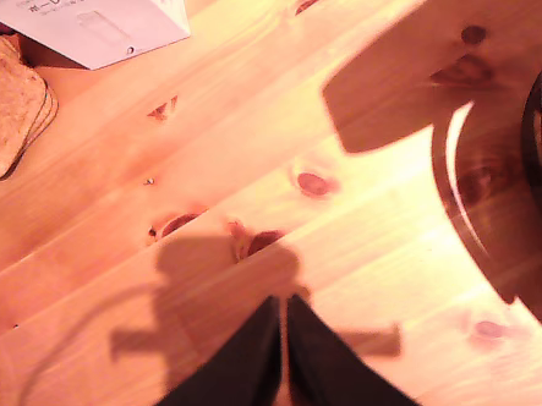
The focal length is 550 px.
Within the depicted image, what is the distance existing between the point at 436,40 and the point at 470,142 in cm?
5.2

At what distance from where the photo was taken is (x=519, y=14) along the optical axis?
0.843 ft

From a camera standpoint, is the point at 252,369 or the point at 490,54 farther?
the point at 490,54

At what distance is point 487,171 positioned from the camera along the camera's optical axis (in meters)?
0.255

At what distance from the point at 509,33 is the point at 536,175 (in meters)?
0.067

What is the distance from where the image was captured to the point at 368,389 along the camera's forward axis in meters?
0.088

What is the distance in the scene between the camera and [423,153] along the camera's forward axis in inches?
10.34

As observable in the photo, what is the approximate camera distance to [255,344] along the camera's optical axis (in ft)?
0.344

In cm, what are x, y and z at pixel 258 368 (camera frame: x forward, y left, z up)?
(9.6, 0.2, -2.8)

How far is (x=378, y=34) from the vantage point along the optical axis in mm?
272

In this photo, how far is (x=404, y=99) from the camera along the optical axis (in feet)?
0.876

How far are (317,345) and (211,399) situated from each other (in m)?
0.026

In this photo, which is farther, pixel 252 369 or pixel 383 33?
pixel 383 33

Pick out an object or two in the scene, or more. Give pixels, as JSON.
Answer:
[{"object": "wooden table", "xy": [231, 137]}]

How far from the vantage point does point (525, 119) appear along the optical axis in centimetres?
25.3

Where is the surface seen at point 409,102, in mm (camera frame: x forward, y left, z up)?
(266, -66, 49)

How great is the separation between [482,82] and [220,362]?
21.1cm
